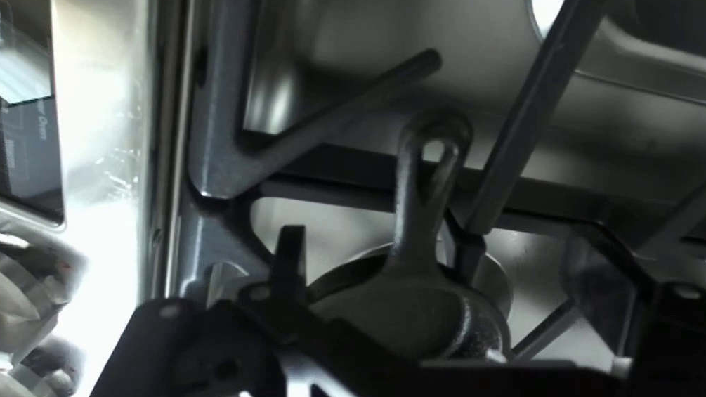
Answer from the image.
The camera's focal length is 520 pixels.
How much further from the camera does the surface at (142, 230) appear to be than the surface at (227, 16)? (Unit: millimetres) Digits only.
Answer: 54
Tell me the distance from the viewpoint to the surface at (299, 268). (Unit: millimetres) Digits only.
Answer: 136
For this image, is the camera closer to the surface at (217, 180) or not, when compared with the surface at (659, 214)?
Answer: yes
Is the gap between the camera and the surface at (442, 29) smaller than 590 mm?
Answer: yes
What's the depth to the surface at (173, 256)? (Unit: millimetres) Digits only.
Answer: 212
